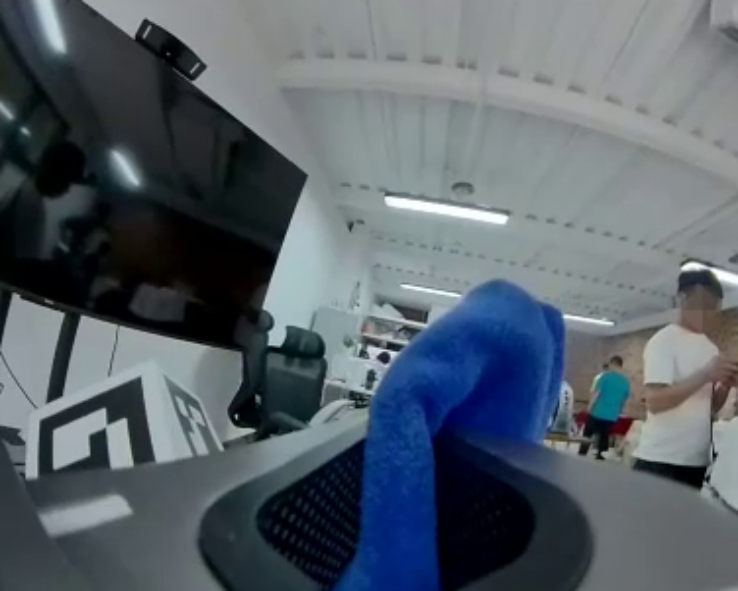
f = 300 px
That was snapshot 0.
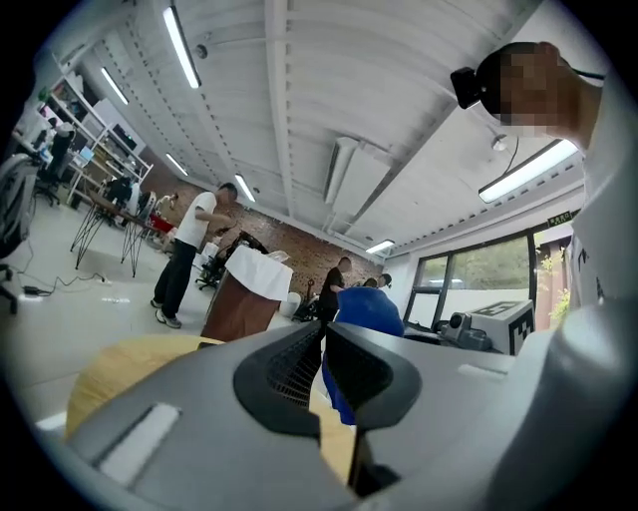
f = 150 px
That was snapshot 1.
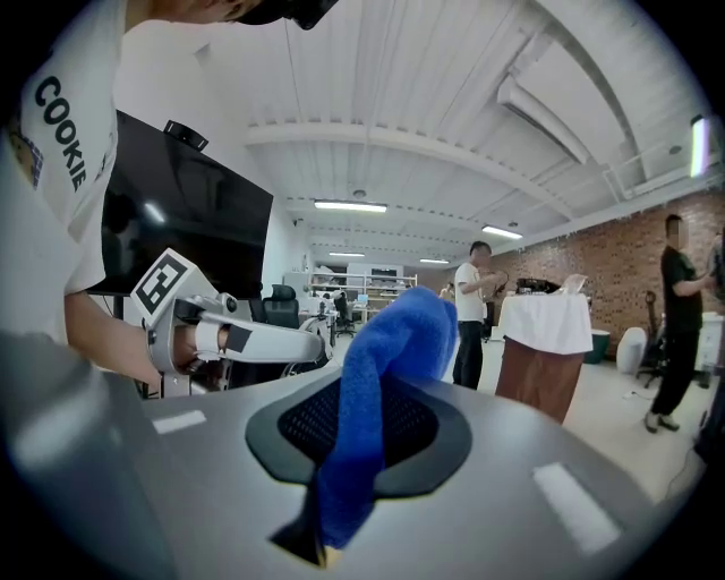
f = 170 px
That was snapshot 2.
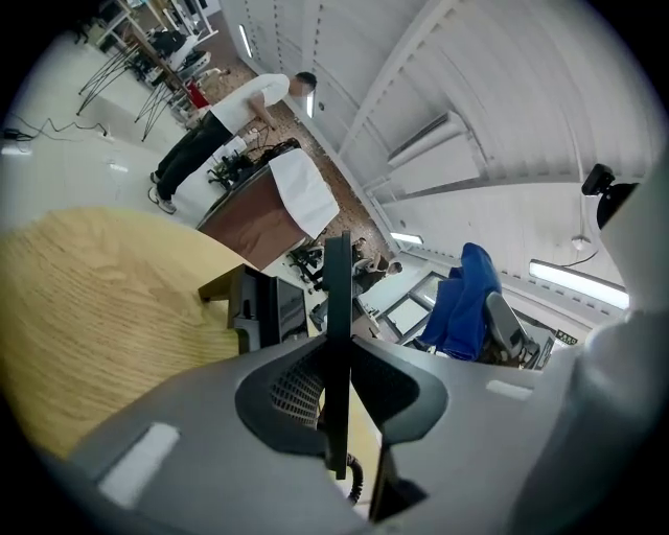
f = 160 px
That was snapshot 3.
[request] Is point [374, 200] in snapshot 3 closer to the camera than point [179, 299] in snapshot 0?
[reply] no
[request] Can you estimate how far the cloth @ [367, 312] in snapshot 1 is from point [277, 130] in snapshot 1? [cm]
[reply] 255.3 cm
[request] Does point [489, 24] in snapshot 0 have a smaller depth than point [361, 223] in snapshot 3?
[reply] yes
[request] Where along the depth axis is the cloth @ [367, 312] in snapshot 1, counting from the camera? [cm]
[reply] 14.0 cm
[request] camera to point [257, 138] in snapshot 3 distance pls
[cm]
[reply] 314.7 cm
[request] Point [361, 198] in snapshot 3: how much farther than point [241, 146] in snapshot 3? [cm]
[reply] 133.4 cm
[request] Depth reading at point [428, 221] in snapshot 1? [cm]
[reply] 258.1 cm
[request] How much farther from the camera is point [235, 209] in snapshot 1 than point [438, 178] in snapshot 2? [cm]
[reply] 219.5 cm
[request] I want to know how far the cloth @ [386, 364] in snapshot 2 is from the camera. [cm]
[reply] 8.7 cm
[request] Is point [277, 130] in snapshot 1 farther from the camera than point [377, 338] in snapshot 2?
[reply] yes
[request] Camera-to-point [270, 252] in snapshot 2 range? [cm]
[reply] 266.5 cm
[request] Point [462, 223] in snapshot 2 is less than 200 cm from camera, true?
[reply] no
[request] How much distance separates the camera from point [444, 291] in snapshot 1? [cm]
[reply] 239.3 cm
